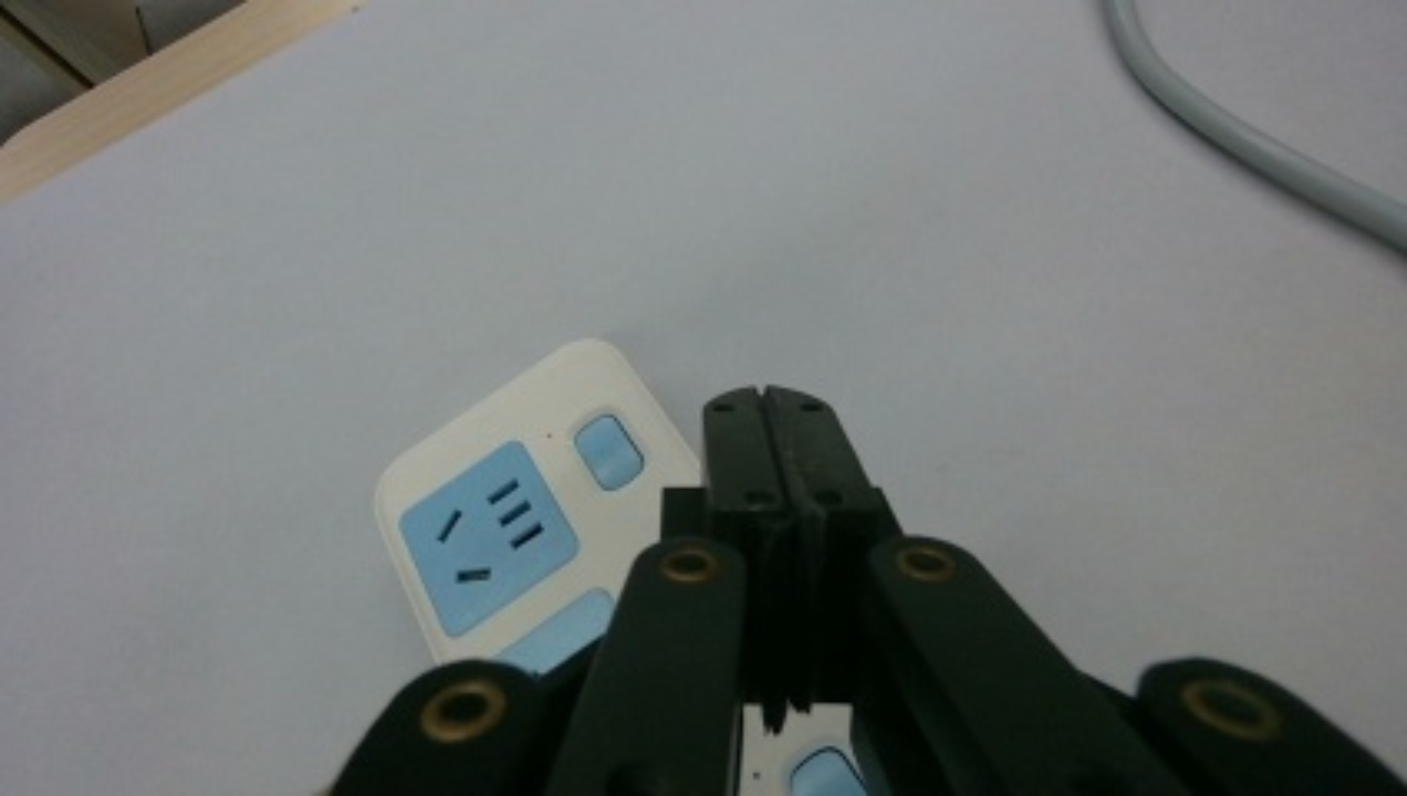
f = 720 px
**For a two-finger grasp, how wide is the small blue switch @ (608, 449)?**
1.2 centimetres

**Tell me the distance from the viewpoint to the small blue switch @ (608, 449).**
16.4 centimetres

